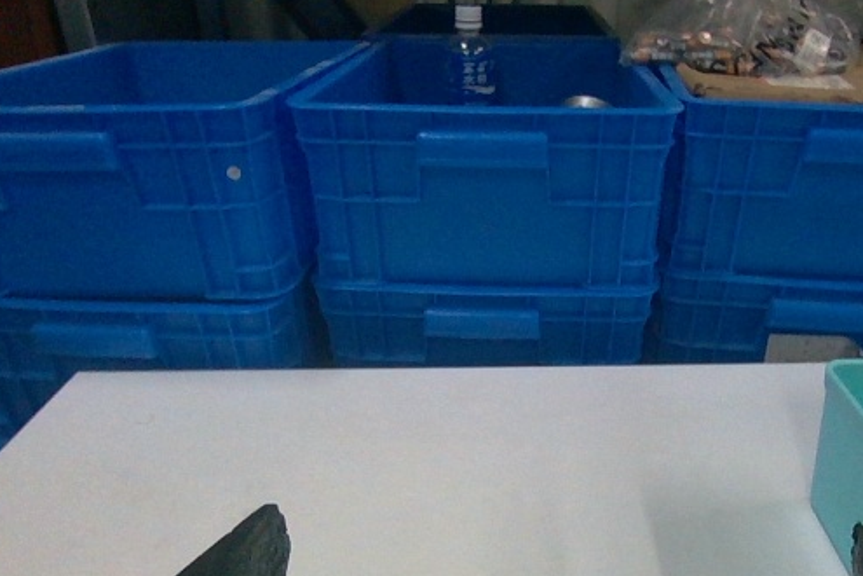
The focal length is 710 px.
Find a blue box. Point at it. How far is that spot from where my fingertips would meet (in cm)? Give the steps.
Where the fingertips would meet: pixel (581, 515), depth ≈ 10.0 cm
Blue box: pixel (525, 191), depth ≈ 58.5 cm
Forward = object depth − fingertip depth = 58.5 − 10.0 = 48.5 cm
Right of the fingertips ≈ -0.4 cm
Down from the fingertips ≈ -15.9 cm
Distance = √(forward² + right² + down²) = √(48.5² + (-0.4)² + (-15.9)²) = 51.0 cm
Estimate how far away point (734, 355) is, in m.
0.707
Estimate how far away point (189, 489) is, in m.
0.479
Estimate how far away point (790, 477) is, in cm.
48.8
